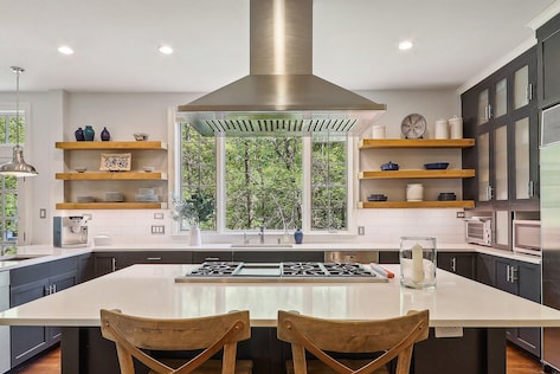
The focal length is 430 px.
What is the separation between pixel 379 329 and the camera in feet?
4.24

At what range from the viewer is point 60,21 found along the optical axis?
3.24 m

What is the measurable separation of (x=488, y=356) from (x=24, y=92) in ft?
17.7

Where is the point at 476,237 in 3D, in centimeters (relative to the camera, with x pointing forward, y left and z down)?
(472, -218, 56)

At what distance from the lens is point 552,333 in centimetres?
312

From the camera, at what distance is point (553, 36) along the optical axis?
3.14 m

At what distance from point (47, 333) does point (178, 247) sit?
1.41 metres

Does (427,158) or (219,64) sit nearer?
(219,64)

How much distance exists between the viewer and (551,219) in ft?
10.2

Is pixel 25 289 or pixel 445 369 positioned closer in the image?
pixel 445 369

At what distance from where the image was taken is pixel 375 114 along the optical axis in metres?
2.28

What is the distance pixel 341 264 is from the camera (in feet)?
9.04

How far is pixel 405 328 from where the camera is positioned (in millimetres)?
1307

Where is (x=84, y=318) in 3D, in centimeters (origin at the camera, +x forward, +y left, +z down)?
(148, 69, 47)

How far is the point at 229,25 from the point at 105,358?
254cm

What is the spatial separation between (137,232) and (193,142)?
4.19 feet

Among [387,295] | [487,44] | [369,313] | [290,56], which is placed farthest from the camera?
[487,44]

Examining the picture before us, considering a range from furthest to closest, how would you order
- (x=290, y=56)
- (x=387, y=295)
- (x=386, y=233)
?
(x=386, y=233) > (x=290, y=56) > (x=387, y=295)

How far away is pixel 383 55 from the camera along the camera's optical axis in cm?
398

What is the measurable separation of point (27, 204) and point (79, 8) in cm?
290

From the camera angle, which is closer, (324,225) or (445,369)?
(445,369)

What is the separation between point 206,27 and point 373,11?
49.9 inches

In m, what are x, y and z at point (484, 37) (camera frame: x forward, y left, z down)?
(3.62, -1.70, -1.24)
